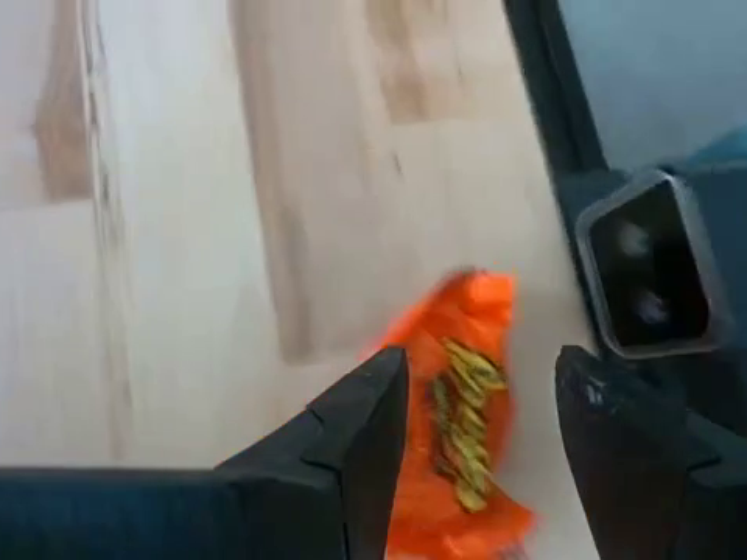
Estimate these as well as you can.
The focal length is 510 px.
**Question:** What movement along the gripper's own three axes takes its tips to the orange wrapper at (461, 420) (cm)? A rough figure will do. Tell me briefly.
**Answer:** 0cm to the left, 2cm down and 1cm forward.

